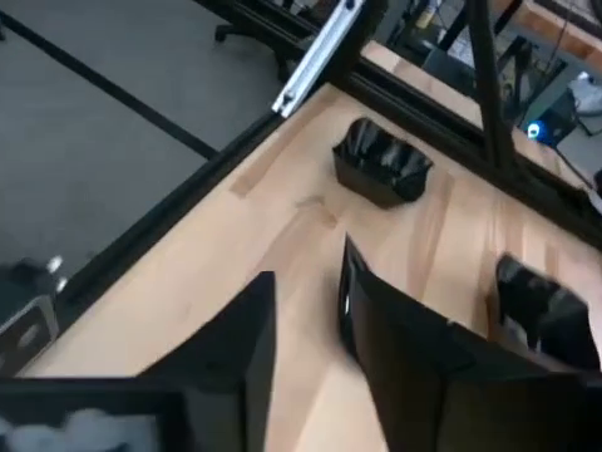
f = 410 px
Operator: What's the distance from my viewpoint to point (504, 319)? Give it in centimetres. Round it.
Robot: Looks like 32 centimetres.
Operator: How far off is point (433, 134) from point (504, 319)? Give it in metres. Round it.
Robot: Just about 0.24 metres.
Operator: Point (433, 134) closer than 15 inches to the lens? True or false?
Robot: False.
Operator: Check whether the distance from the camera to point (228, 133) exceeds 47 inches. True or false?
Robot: True.
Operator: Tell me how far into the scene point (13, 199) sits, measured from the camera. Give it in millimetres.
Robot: Estimated at 1121 millimetres.
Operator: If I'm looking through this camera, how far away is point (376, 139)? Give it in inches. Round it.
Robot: I'd say 15 inches.
